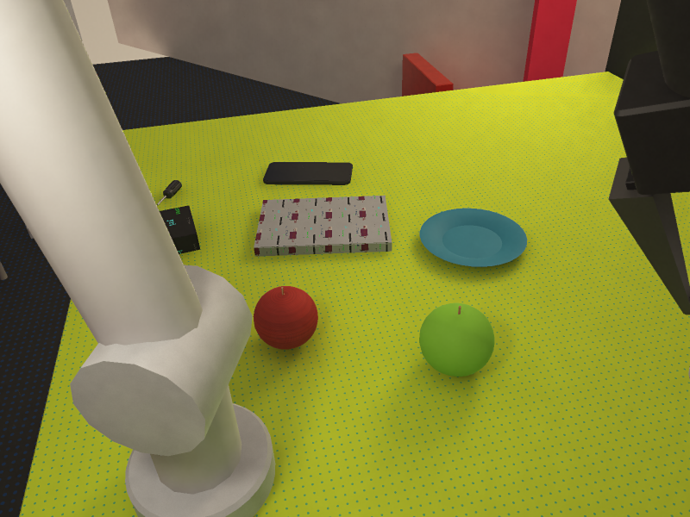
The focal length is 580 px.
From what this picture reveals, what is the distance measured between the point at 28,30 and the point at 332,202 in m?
0.655

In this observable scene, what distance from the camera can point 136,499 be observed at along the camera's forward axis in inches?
19.79

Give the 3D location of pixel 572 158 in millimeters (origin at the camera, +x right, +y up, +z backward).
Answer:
(417, 183, -1067)

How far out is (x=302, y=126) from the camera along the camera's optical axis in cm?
123.3

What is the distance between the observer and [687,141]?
0.251 metres

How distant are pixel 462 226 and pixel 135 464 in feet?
1.866

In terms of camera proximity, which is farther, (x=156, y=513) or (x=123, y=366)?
(x=156, y=513)

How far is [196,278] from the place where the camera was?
46.3 centimetres

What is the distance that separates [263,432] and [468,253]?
1.359ft

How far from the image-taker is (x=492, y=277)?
79.2 cm

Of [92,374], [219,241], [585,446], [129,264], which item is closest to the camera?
[129,264]

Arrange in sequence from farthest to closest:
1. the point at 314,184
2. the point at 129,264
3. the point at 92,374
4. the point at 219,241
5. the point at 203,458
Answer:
the point at 314,184
the point at 219,241
the point at 203,458
the point at 92,374
the point at 129,264

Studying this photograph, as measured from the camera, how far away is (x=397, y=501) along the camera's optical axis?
1.738ft

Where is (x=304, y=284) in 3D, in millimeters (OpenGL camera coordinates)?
(-56, -36, -793)

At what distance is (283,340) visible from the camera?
0.658m

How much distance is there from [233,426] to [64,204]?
0.252 metres

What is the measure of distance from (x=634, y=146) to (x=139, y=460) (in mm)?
482

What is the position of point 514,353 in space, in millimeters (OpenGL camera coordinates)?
(197, -111, -675)

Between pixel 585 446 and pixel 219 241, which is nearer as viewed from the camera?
pixel 585 446

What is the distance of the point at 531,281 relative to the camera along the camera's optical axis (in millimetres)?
782

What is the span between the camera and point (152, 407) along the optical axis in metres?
0.412

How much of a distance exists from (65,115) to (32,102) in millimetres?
17
